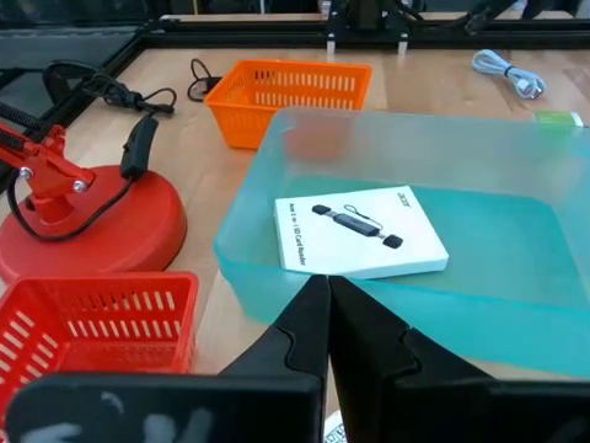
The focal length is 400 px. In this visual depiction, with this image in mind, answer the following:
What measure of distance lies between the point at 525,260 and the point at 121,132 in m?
0.420

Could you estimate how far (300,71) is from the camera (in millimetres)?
439

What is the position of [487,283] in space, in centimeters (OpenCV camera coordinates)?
(13.5, 4.4, 28.4)

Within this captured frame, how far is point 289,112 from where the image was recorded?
0.342 metres

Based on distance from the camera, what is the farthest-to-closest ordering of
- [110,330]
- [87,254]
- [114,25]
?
[114,25]
[87,254]
[110,330]

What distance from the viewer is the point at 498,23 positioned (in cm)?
61.4

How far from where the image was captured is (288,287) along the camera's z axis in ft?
0.740

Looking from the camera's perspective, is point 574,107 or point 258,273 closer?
point 258,273

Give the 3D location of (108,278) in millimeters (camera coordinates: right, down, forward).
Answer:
(-107, 33, 222)

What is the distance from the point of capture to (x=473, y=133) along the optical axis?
0.329 m

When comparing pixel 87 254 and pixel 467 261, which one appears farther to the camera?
pixel 467 261

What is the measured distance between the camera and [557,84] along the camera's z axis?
0.511m

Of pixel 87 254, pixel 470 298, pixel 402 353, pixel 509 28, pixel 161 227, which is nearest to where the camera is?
pixel 402 353

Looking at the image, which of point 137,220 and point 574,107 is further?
point 574,107

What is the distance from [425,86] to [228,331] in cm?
41.3

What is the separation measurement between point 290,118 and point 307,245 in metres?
0.119

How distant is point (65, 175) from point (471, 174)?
0.325 metres

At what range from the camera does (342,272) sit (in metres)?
0.273

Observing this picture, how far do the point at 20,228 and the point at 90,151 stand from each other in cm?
14.9

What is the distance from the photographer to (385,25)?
1.982 feet

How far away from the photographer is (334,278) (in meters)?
0.104

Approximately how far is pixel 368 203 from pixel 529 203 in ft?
0.468

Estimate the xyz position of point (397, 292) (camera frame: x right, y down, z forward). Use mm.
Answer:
(52, 36, 206)
